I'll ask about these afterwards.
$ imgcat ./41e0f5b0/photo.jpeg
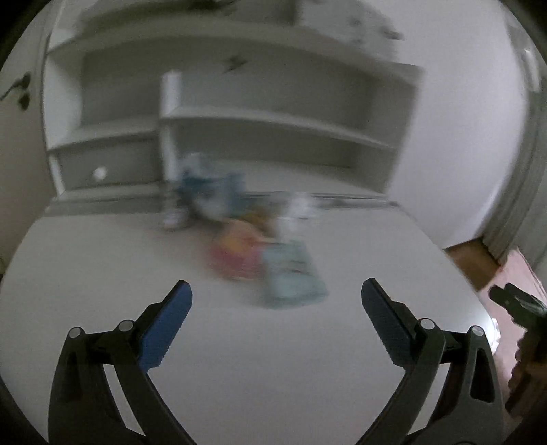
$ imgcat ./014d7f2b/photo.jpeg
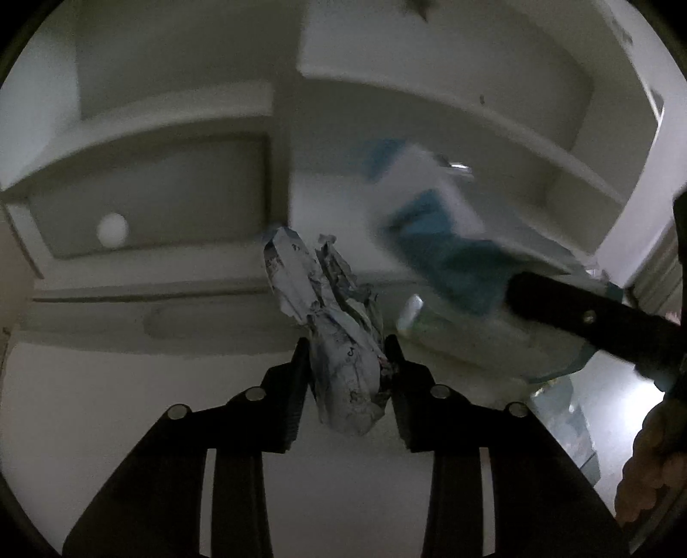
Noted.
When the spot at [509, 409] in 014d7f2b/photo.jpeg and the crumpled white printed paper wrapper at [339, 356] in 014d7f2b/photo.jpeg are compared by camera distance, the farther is the crumpled white printed paper wrapper at [339, 356] in 014d7f2b/photo.jpeg.
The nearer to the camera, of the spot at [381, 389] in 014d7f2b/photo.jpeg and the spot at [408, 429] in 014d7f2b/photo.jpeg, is the spot at [408, 429] in 014d7f2b/photo.jpeg.
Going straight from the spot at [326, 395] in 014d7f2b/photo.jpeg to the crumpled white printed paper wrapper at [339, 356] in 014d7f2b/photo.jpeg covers 0.7 in.
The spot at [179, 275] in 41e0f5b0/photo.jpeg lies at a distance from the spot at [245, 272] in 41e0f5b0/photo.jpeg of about 2.8 in.
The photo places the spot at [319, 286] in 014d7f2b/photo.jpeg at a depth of 4.3 in.
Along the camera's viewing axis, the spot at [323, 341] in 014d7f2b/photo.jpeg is 3.8 in out.
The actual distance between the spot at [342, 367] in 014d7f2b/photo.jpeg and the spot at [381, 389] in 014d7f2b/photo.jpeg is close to 0.7 in.
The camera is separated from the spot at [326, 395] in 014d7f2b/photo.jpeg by 3.7 in.
